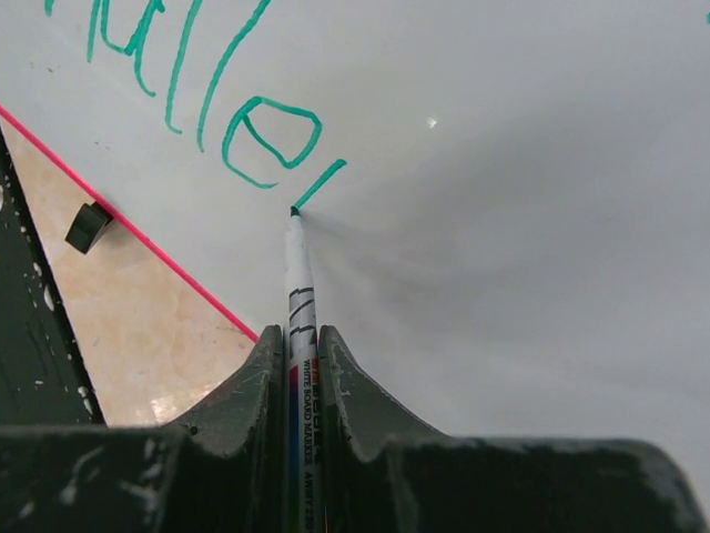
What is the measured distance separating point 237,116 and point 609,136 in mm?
115

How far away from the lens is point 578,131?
12.5 centimetres

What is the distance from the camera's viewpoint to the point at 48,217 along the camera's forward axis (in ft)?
0.855

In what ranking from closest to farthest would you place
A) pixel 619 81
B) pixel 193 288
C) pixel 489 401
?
pixel 619 81, pixel 489 401, pixel 193 288

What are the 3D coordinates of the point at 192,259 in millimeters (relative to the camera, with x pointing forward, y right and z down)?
(237, -82, -4)

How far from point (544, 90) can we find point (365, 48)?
4.9 cm

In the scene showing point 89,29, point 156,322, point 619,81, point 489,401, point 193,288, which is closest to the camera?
point 619,81

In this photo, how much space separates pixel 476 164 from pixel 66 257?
0.237 m

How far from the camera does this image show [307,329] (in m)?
0.131

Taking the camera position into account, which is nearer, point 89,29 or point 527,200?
point 527,200

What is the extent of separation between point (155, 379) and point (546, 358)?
216 mm

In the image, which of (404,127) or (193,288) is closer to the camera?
(404,127)

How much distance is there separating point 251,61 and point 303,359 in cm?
9.7

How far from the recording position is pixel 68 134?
217 millimetres

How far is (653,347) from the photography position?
153 millimetres

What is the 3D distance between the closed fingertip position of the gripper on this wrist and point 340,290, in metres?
0.056

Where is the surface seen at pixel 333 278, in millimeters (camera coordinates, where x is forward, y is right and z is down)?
(199, -9, 5)

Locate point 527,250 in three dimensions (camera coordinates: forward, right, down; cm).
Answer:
(15.2, 5.3, -0.5)

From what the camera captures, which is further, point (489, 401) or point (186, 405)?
point (186, 405)

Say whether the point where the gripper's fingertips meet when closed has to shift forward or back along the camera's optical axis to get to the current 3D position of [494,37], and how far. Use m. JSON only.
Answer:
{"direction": "back", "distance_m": 0.028}

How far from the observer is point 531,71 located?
0.121 metres

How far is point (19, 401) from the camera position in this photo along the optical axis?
10.57 inches

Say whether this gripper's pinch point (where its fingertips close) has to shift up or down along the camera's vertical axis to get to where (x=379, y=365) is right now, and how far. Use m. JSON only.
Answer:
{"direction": "down", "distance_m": 0.024}

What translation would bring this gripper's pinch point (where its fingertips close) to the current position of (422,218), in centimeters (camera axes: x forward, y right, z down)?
(1.3, 3.7, -3.7)

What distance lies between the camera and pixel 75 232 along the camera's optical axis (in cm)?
23.4

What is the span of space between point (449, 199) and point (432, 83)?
3.6cm

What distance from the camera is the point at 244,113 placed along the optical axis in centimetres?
16.5
